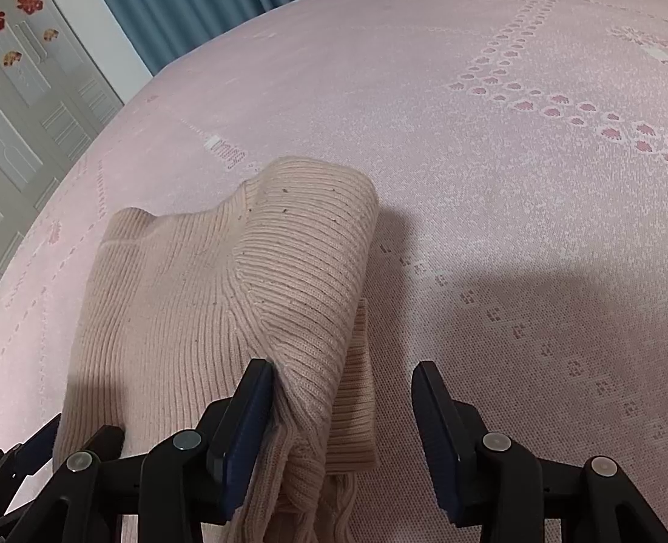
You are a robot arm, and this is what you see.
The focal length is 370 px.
(1) I'd like the distance from the camera to the point at 93,378.
Solution: 17.1 cm
(2) Which is further off, the point at 83,377 or the point at 560,356?
Solution: the point at 83,377
(3) between the point at 647,148 and the point at 655,371 which is further from camera
Solution: the point at 647,148
(4) Of the point at 108,105 and the point at 85,275, which has the smaller depth?
Solution: the point at 85,275
